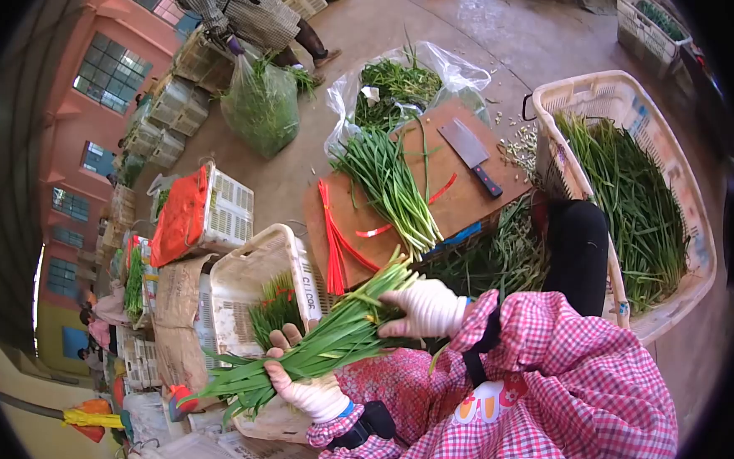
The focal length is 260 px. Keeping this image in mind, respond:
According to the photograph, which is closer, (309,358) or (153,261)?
(309,358)

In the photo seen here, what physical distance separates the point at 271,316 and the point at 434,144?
868mm

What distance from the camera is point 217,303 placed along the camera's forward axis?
910 mm

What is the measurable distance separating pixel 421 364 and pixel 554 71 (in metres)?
1.499

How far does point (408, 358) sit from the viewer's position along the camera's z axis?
50.7 centimetres

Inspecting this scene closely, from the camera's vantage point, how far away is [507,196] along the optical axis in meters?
0.562

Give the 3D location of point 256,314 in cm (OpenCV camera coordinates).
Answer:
(-46.7, 36.4, 98.5)

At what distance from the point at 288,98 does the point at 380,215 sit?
110.2 cm

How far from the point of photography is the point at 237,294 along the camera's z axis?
3.270ft

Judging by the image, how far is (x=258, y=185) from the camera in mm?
1578

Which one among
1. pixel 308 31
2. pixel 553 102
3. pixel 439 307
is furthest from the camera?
pixel 308 31

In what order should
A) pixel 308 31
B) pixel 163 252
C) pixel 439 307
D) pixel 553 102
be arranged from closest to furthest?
pixel 439 307
pixel 553 102
pixel 163 252
pixel 308 31

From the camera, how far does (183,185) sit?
125.9 cm

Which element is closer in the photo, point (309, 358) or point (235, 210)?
point (309, 358)

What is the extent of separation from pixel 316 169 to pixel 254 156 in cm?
55.0

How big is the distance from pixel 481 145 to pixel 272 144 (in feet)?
4.135

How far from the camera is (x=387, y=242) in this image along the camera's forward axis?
68.1cm

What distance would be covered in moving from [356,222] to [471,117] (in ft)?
1.533

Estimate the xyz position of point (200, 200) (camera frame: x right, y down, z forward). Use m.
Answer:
(-0.825, -0.148, 1.086)

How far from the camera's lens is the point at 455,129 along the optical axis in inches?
26.33

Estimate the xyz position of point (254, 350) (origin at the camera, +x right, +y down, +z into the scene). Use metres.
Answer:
(-0.462, 0.504, 0.912)

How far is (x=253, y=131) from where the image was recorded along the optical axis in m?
1.411

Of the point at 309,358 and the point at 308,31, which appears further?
the point at 308,31
